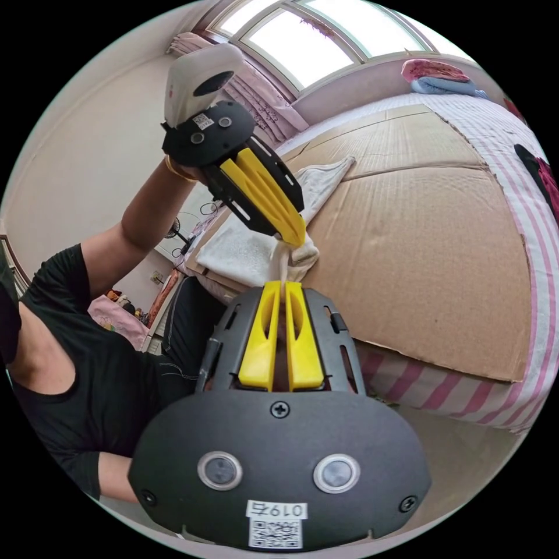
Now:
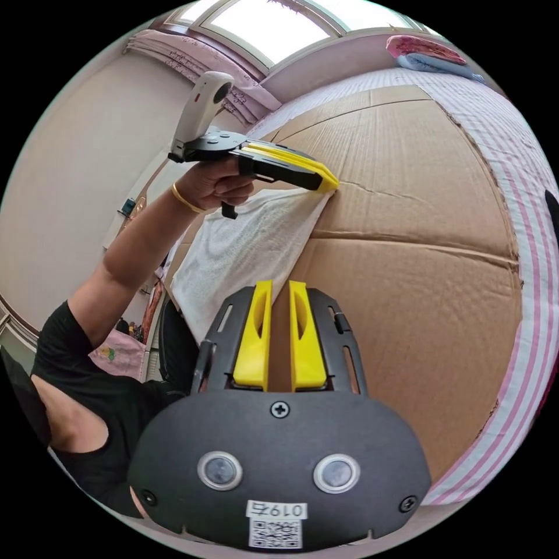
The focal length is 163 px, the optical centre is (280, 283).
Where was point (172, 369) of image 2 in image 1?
[176, 341]
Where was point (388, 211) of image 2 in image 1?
[399, 161]
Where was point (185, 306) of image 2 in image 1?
[213, 262]
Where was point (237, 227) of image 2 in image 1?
hidden
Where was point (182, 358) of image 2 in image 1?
[191, 331]
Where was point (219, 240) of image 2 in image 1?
hidden
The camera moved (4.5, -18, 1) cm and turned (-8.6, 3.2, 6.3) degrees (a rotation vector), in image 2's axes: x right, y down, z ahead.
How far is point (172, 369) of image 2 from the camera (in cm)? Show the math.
In image 1: (176, 341)
Lens distortion: too large to triangulate
Depth by eye ≈ 56.1 cm
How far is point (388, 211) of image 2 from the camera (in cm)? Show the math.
In image 1: (399, 161)
Lens distortion: too large to triangulate
Depth by eye ≈ 16.2 cm
